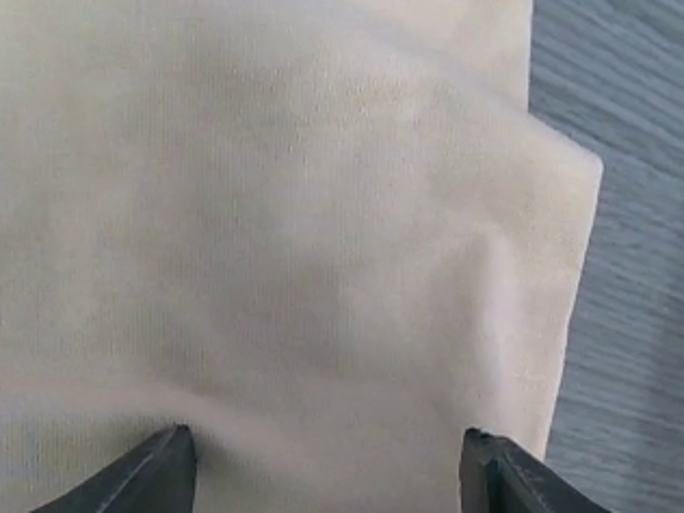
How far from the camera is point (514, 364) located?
0.18m

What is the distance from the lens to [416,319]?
16.8 centimetres

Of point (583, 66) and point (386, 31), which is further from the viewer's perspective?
point (583, 66)

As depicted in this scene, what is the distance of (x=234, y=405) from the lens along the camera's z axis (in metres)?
0.16

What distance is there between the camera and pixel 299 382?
16.1 cm

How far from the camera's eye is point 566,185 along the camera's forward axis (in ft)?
0.60

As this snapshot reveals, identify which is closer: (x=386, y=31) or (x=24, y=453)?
(x=24, y=453)

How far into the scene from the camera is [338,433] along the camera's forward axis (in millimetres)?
163

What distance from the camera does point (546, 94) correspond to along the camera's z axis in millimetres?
188

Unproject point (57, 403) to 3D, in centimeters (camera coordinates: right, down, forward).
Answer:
(-4.9, 2.5, 14.4)

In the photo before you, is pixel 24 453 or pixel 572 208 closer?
pixel 24 453

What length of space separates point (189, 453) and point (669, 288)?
0.396 feet

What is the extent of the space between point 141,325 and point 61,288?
0.01m

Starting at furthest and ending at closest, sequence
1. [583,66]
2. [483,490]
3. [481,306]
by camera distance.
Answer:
[583,66], [481,306], [483,490]

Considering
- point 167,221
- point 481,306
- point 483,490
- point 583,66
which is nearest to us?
point 483,490

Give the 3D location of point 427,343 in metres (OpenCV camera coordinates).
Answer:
(0.017, 0.017, 0.169)

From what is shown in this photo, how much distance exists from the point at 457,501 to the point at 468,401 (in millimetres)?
20

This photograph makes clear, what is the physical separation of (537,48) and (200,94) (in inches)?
3.01

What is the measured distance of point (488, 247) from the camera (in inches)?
6.91

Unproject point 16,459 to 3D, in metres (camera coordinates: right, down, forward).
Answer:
(-0.055, 0.034, 0.140)

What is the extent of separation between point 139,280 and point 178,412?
25 millimetres

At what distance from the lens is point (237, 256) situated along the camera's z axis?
0.514ft
